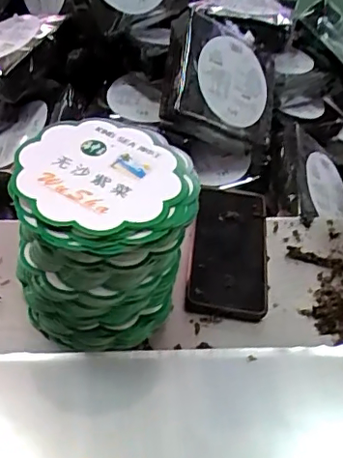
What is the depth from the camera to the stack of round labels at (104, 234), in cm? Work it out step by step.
Edges: (104, 118), (104, 350)
True size parallel to the image plane ≈ 20.5 cm
Apparent size = 350 - 118 = 232 px
Focal length ≈ 540 px
Distance = focal length × true size / apparent size = 540 × 20.5 / 232 = 47.7 cm
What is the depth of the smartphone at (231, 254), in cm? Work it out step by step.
Edges: (241, 191), (224, 317)
True size parallel to the image plane ≈ 13.4 cm
Apparent size = √((241 - 224)² + (317 - 191)²) = 127 px
Distance = focal length × true size / apparent size = 540 × 13.4 / 127 = 57.0 cm
